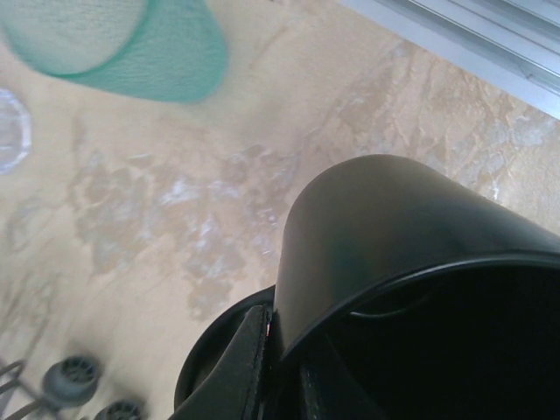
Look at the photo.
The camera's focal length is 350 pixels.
Operator: whether the point at column 528, row 78 is farther from the viewer than the point at column 120, row 266
Robot: No.
Operator: Which one's further back, the point at column 136, row 184 or the point at column 502, row 39?
Robot: point at column 136, row 184
Operator: what is distance between the point at column 120, row 266 and the point at column 68, row 250
Measure in centimetres.
Robot: 4.6
Operator: Who's closer to the camera, the point at column 531, row 37 or the point at column 68, row 250?
Robot: point at column 531, row 37
Operator: How far does the camera sit from the point at column 430, row 396 (centimetres)?
Robot: 12.4
